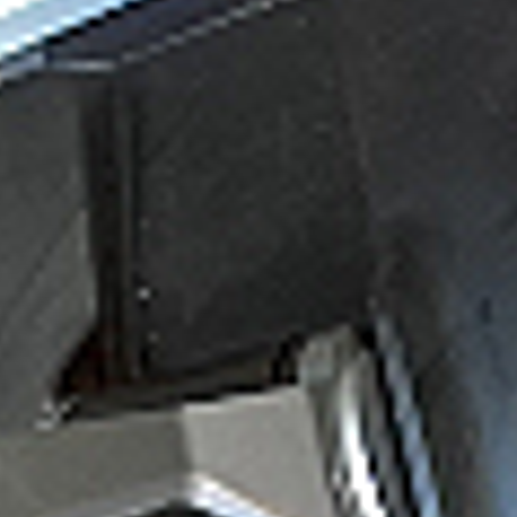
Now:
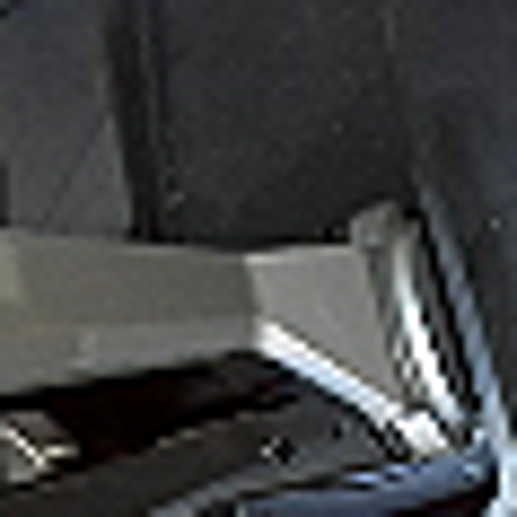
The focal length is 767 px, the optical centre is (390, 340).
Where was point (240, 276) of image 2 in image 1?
[174, 432]
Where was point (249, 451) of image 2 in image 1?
out of view
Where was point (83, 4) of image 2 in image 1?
[60, 97]
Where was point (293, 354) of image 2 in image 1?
[224, 503]
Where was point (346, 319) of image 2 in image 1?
[284, 463]
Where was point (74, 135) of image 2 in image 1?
[45, 226]
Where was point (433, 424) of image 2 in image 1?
out of view
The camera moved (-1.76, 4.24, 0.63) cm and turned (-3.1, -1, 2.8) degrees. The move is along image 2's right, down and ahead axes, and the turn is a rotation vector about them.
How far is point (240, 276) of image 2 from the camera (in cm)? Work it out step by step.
Match in image 1: (174, 432)
Lens distortion: small
With the camera's turn undone = (174, 432) rotated by (3.1, 1, -2.8) degrees = (193, 400)
Parallax in y = 400 - 276 = 124 px
Pixels from centre = 400 - 340 = 60 px
Depth = (focal length * move down - pixels from centre * move ahead) / parallax = (767 * 4.24 - 60 * 0.63) / 124 = (3252.08 - 37.8) / 124 = 3214.28 / 124 = 25.9 cm
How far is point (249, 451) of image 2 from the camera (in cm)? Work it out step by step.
Match in image 1: out of view, so can't triangulate
Estimated depth: about 25.3 cm
